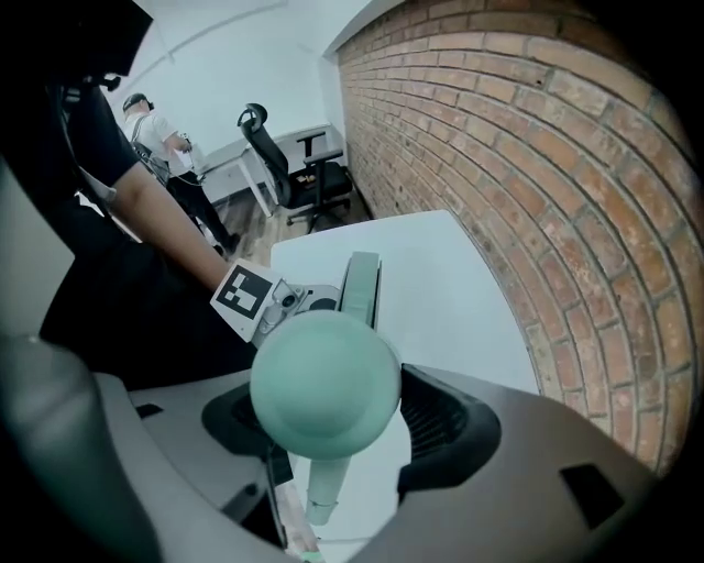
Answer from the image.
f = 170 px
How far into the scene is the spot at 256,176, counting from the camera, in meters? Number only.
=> 1.769
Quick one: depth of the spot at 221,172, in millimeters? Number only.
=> 1616
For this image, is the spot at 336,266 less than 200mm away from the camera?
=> Nope
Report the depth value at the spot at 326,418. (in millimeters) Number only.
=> 57
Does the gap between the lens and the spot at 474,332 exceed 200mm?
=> Yep
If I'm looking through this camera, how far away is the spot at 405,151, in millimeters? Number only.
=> 611
